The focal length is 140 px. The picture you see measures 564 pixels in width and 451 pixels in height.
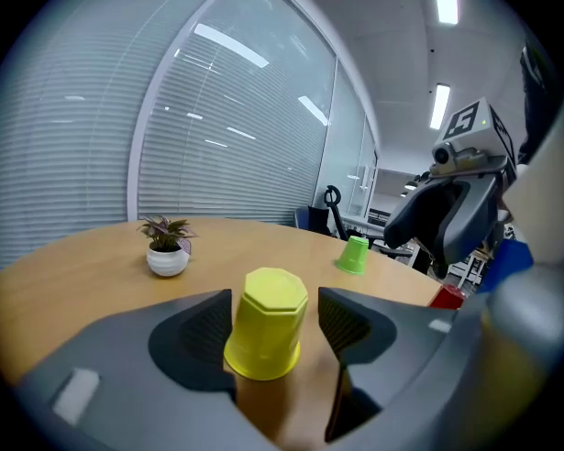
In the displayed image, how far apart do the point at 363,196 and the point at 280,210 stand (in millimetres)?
2488

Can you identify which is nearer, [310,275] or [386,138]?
[310,275]

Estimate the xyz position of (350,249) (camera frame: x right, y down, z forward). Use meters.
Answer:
(0.159, 0.056, 0.300)

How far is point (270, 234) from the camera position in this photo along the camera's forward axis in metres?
0.467

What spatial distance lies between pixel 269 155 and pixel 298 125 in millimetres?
322

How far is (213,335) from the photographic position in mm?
66

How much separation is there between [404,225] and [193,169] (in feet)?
1.991

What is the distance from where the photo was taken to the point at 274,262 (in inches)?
11.02

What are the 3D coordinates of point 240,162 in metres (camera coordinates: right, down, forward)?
(-0.186, -0.285, 0.581)

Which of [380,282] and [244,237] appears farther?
[244,237]

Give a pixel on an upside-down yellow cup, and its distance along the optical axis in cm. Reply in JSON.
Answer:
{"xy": [263, 322], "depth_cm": 7.6}

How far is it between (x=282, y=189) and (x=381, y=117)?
145.54 inches

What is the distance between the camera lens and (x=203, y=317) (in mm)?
61

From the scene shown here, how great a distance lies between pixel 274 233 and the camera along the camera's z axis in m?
0.489

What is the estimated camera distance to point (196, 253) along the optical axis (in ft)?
0.799

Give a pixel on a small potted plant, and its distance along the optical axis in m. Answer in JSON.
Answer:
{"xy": [166, 247], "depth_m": 0.154}

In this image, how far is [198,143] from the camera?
428 mm

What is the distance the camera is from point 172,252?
0.504ft
